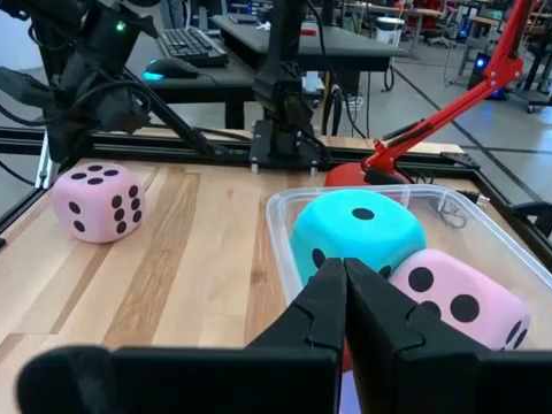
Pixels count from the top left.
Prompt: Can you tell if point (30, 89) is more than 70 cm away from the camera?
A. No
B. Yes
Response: A

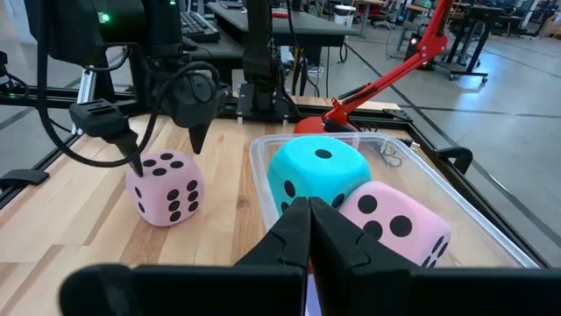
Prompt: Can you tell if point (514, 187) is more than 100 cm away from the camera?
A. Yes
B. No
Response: A

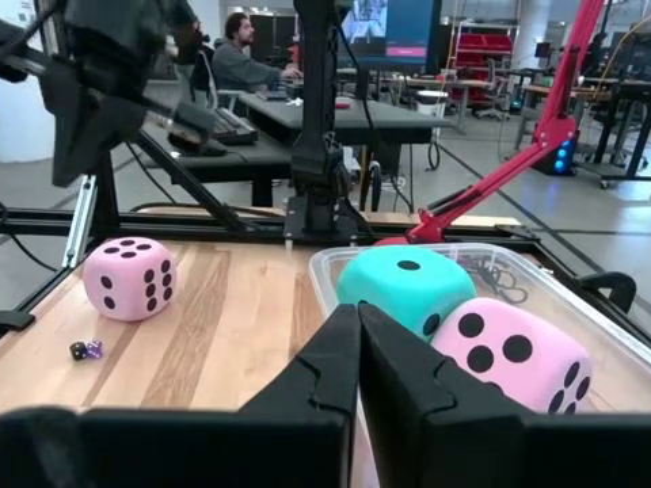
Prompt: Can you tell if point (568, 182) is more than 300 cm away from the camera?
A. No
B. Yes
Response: B

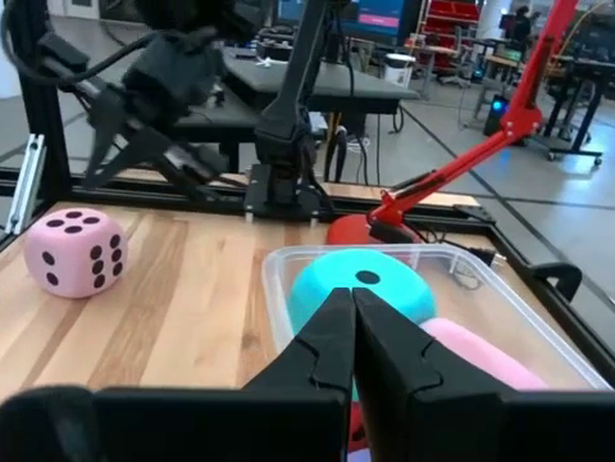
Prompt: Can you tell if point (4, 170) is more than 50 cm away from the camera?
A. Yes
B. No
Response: A

